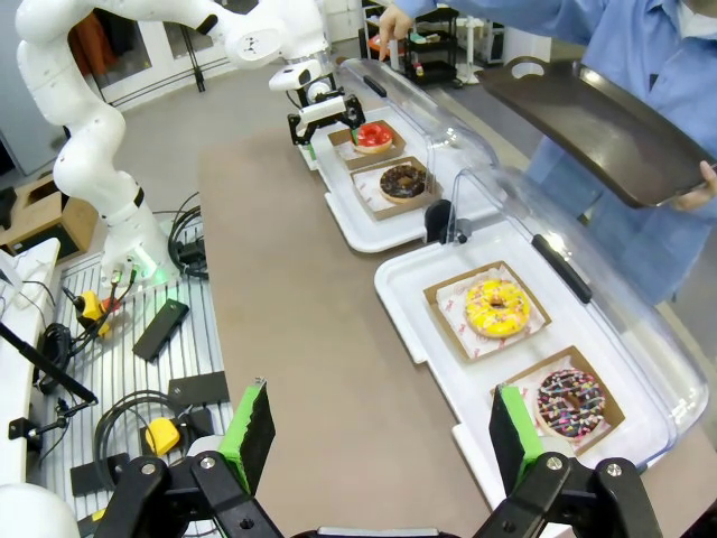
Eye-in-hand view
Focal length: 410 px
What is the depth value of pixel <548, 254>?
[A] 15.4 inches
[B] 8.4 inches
A
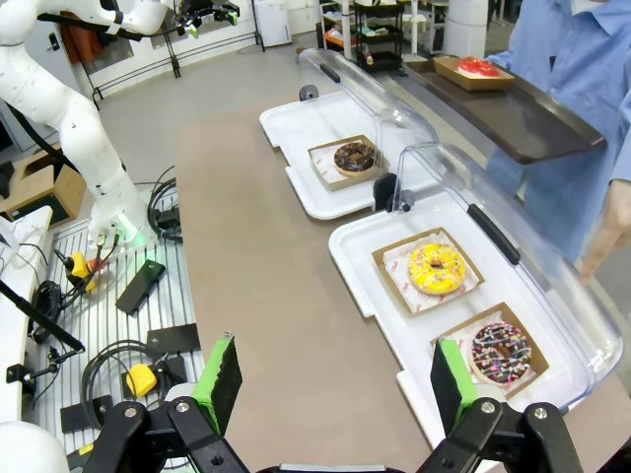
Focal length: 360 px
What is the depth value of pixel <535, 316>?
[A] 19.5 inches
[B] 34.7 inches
A
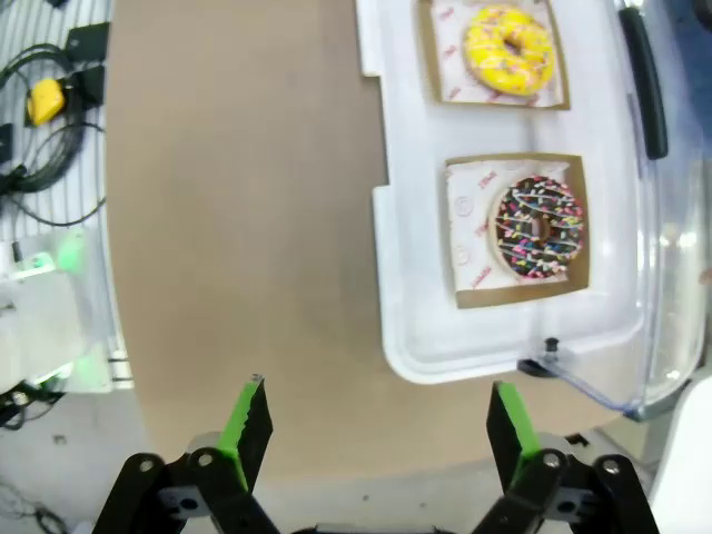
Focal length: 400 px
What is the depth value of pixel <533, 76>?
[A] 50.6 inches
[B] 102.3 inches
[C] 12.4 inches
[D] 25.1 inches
C
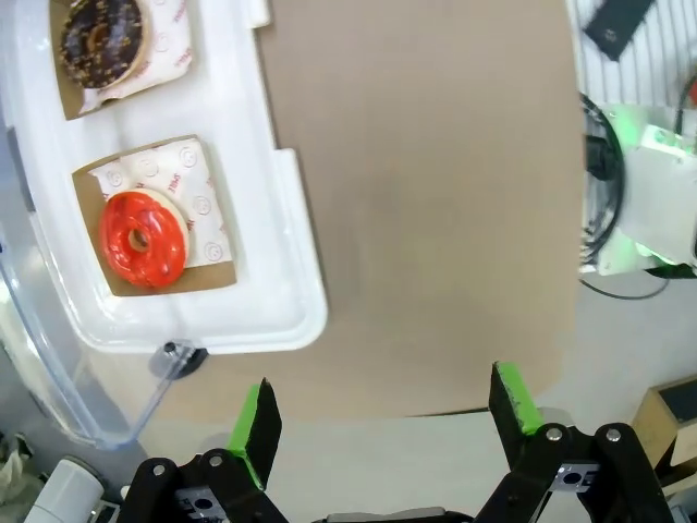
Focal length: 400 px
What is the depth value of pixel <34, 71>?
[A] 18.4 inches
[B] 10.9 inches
B
